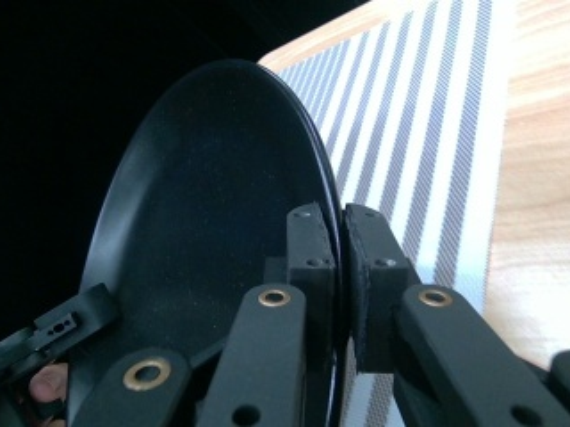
Quick one: depth of the plate seen at x=200, y=223?
A: 20.3 centimeters
B: 28.8 centimeters
Answer: A
I'd like the distance from the camera to the point at x=431, y=24.
A: 30.6 centimeters
B: 46.8 centimeters
C: 71.8 centimeters
D: 19.9 centimeters
Answer: A
In this picture, how far from the camera is the point at x=389, y=207?
A: 53.1 centimeters
B: 24.2 centimeters
Answer: B
Please tell me the depth of the point at x=186, y=237 as seen from the camera.
A: 21.0 centimeters
B: 10.3 centimeters
Answer: A
Next, the distance between the plate seen at x=200, y=223 and the point at x=280, y=169.
A: 22.6 centimeters
B: 12.3 centimeters
C: 41.5 centimeters
D: 6.7 centimeters
Answer: D
